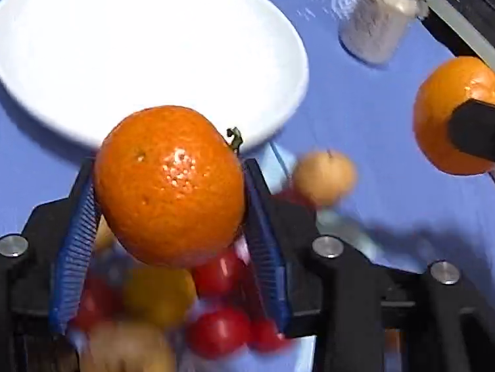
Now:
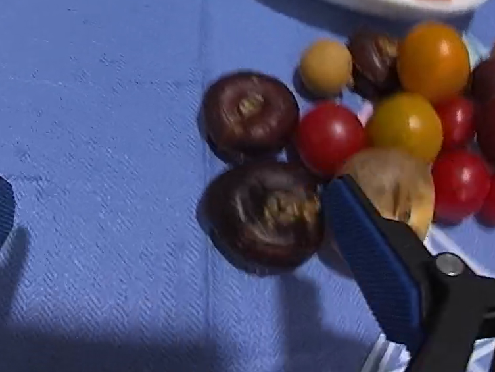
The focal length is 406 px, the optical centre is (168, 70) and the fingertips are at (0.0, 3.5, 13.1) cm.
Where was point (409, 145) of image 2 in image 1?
[154, 315]
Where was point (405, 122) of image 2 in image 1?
[150, 297]
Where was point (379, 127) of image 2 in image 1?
[129, 298]
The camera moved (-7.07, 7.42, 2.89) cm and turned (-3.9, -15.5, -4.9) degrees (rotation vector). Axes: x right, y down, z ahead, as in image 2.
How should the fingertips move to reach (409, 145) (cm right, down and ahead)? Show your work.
Match in image 1: (154, 315)
Lens distortion: too large to triangulate
Estimated depth: about 14.4 cm
Right of the camera: about 9.9 cm
Down from the camera: about 3.1 cm
Offset = (right, down, depth) - fingertips = (9.9, 3.1, 14.4) - (0.0, 3.5, 13.1) = (9.9, -0.4, 1.3) cm
Would the fingertips close on that exact spot? no
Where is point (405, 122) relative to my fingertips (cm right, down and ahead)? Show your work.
Match in image 1: (150, 297)
Lens distortion: too large to triangulate
Estimated depth: about 14.7 cm
Right of the camera: about 9.8 cm
Down from the camera: about 2.1 cm
Offset = (right, down, depth) - fingertips = (9.8, 2.1, 14.7) - (0.0, 3.5, 13.1) = (9.8, -1.4, 1.6) cm
Would the fingertips close on that exact spot? no
